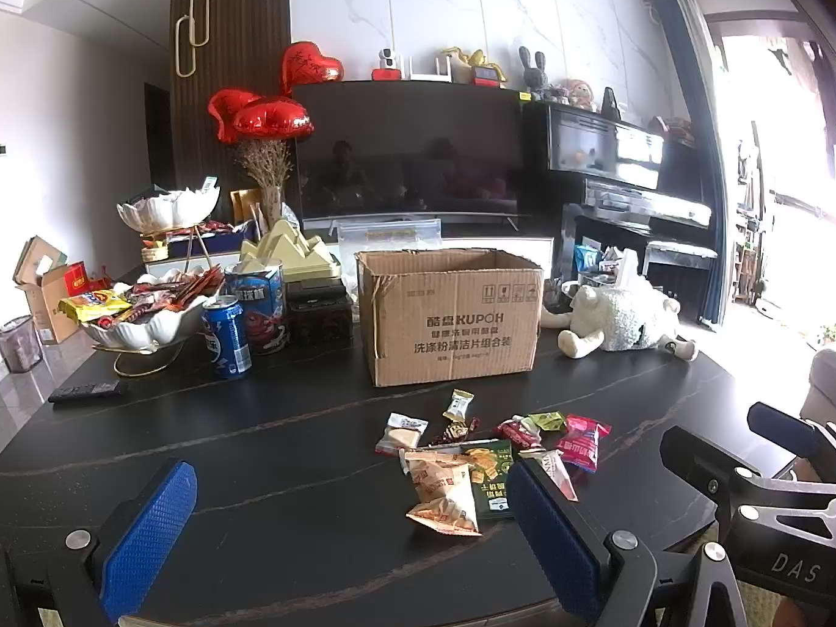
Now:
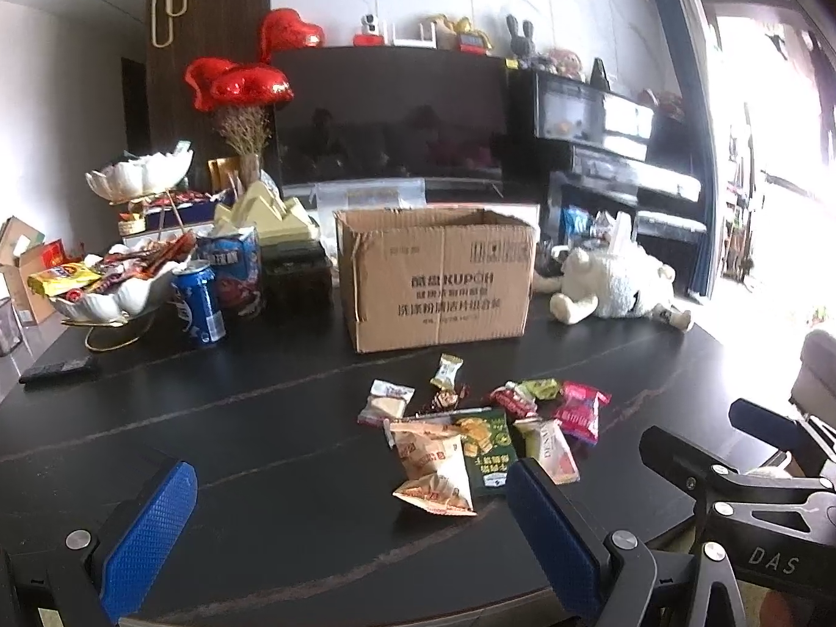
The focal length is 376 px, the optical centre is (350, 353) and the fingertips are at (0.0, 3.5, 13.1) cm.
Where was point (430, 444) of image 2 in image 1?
[440, 471]
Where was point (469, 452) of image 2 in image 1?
[476, 479]
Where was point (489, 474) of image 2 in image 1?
[494, 498]
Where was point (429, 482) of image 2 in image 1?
[439, 505]
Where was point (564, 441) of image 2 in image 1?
[564, 469]
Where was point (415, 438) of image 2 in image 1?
[427, 465]
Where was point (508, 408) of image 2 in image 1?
[514, 439]
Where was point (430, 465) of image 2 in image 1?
[440, 490]
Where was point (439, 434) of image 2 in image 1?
[449, 463]
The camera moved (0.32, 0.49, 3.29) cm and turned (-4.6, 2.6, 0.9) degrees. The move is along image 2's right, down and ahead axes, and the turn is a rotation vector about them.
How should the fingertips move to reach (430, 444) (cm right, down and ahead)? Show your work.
In image 1: (440, 471)
Lens distortion: small
With the camera's turn undone = (440, 471) rotated by (4.6, -2.6, -0.9) degrees = (422, 436)
Disparity in x = 422 - 430 = -8 px, too small to triangulate
Depth ≈ 27.8 cm
Right of the camera ≈ 6.2 cm
Down from the camera ≈ 6.9 cm
From the fingertips = (right, down, depth) - fingertips = (6.2, 6.9, 27.8) - (0.0, 3.5, 13.1) = (6.2, 3.4, 14.7) cm
Between the fingers? no
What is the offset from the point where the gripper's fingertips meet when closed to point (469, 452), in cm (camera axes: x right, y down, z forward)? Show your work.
In image 1: (476, 479)
Lens distortion: too large to triangulate
Depth ≈ 29.8 cm
Right of the camera ≈ 10.1 cm
Down from the camera ≈ 8.3 cm
From the fingertips = (right, down, depth) - fingertips = (10.1, 8.3, 29.8) - (0.0, 3.5, 13.1) = (10.1, 4.8, 16.7) cm
Between the fingers? no
